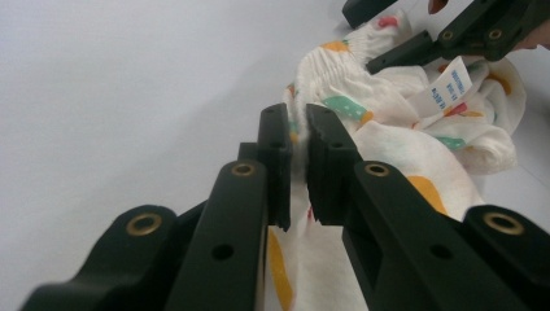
**Question:** The white label at (448, 88) or the spot at pixel (296, 136), farther from camera?
**Answer:** the white label at (448, 88)

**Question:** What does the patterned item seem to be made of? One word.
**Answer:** Fabric

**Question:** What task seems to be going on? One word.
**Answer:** Folding

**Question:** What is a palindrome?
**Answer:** A palindrome is a word or phrase that reads the same forwards and backwards.

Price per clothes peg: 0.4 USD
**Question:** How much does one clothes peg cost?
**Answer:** 0.4 USD

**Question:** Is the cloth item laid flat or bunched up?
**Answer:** It is bunched up and wrinkled.

